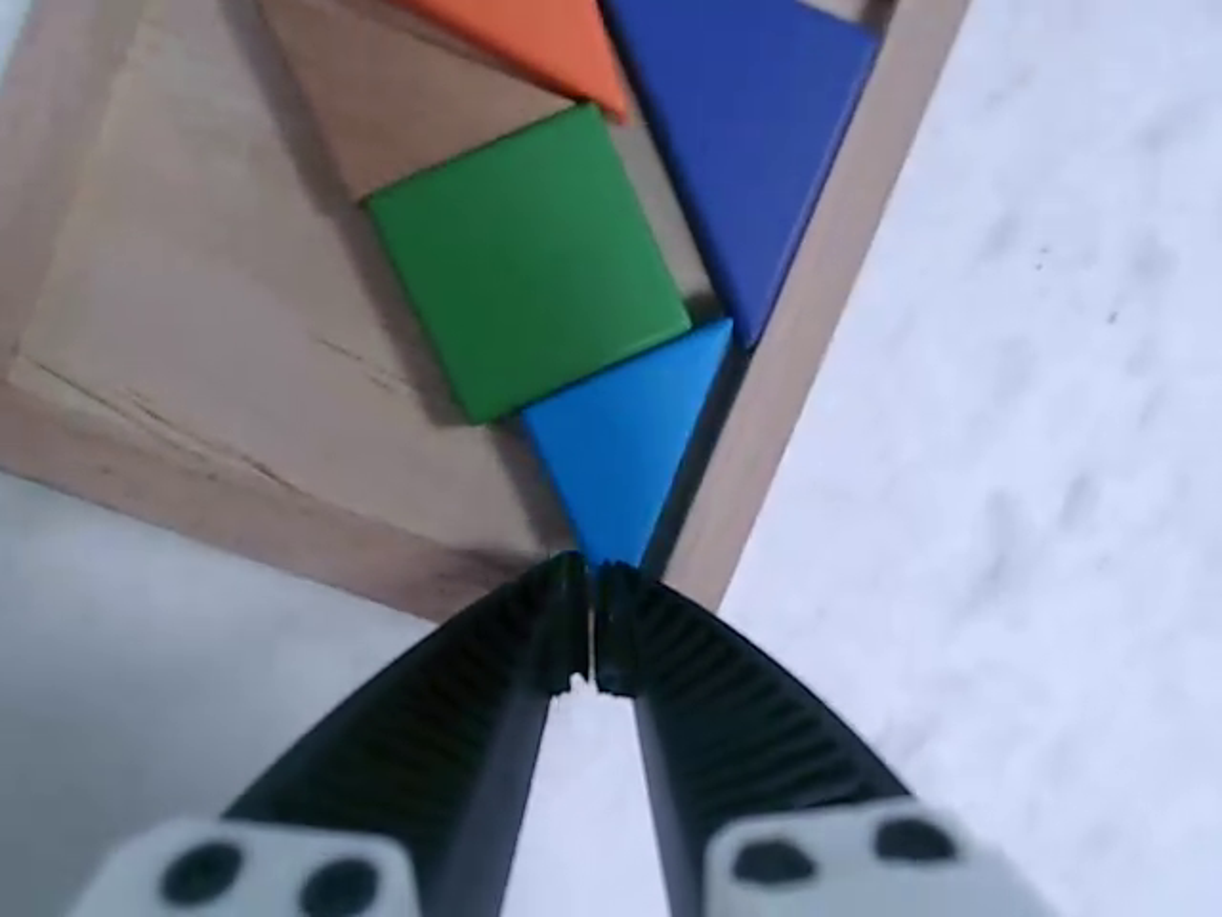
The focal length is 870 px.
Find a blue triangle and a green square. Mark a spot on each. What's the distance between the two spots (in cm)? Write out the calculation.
Blue triangle: at (749, 85), depth ≈ 12.1 cm
Green square: at (524, 253), depth ≈ 12.2 cm
Difference in the image plane ≈ 3.9 cm
Depth difference = 12.2 − 12.1 = 0.1 cm
Total distance = √(difference in the image plane² + depth difference²) = √(3.9² + 0.1²) = 3.9 cm
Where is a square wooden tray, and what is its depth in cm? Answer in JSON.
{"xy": [218, 367], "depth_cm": 12.9}
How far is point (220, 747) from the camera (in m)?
0.138
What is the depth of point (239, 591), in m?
0.135
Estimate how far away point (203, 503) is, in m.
0.128
